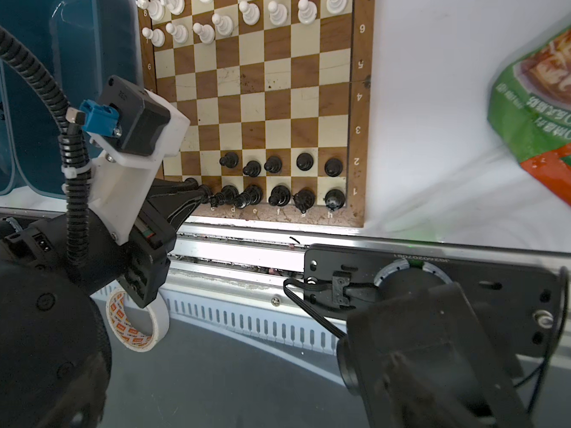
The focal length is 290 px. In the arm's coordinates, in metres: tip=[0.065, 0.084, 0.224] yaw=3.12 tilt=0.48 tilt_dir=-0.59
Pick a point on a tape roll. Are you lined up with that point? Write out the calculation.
Tape roll: at (136, 323)
Going straight down, the gripper lands at: (323, 220)
Error right in the image: about -0.264 m
Error up in the image: about -0.182 m
Image right, in the arm's axes = (cos(yaw), sin(yaw)) = (cos(3.12), sin(3.12)) = (-1.000, 0.022)
Image up, in the arm's axes = (-sin(yaw), cos(yaw)) = (-0.022, -1.000)
Move = error right * image right + error up * image up = -0.264 * (-1.000, 0.022) + (-0.182) * (-0.022, -1.000) = (0.268, 0.176) m
New position = tip + move = (0.065, 0.084) + (0.268, 0.176) = (0.333, 0.260) m
Distance to move = sqrt(0.268^2 + 0.176^2) = 0.321 m
Lined up (within 0.02 m)? 0.321 >= 0.02, so no
